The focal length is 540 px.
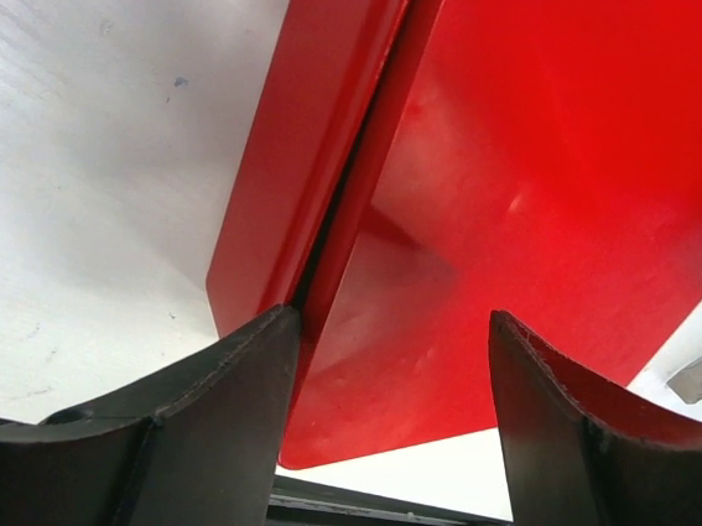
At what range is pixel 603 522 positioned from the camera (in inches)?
2.26

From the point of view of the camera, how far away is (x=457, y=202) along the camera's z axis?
5.52 inches

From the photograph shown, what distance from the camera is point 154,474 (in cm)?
7.1

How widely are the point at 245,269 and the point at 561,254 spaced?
103 mm

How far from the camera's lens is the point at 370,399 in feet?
0.565

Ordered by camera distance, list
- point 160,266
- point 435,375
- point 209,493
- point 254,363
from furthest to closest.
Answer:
1. point 160,266
2. point 435,375
3. point 254,363
4. point 209,493

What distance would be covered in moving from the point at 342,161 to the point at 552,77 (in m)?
0.057

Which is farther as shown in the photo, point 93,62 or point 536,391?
point 93,62

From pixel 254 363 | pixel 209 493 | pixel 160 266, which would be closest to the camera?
pixel 209 493

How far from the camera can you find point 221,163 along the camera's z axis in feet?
0.624

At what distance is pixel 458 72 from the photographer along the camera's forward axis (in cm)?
11.9

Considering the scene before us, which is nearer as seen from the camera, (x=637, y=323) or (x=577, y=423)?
(x=577, y=423)

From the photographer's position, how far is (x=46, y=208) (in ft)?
0.587

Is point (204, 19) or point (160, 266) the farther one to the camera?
point (160, 266)

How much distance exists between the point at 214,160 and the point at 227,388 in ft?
0.363

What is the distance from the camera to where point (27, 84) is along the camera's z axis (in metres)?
0.157

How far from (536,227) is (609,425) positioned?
100 mm

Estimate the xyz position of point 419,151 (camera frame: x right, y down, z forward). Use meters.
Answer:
(0.017, -0.027, 0.127)

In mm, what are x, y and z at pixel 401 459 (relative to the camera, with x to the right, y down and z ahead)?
(35, 132, 358)

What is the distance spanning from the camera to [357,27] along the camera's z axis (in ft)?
0.402

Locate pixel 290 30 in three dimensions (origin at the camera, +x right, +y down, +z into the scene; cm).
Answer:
(-1.8, -7.0, 16.2)

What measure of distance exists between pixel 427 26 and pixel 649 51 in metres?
0.068

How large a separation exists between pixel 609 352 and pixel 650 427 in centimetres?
18.4
